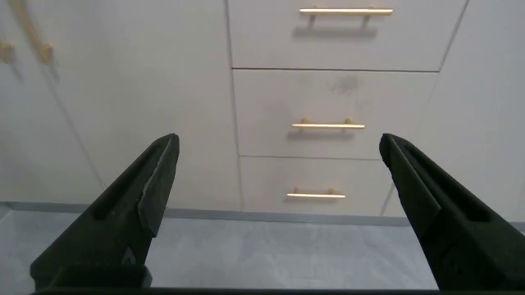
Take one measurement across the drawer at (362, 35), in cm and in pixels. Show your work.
True span: about 40.9 cm
Edges: (230, 35), (451, 35)
Span in the image = 451 - 230 = 221 px
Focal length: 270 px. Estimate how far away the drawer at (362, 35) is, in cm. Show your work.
Depth = focal length * true span / span in the image = 270 * 40.9 / 221 = 50.0 cm
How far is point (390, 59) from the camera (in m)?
0.519
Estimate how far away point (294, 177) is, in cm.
72.6
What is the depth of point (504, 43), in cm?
49.3
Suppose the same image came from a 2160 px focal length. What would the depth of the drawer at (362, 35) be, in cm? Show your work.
Depth = focal length * true span / span in the image = 2160 * 40.9 / 221 = 399.7 cm
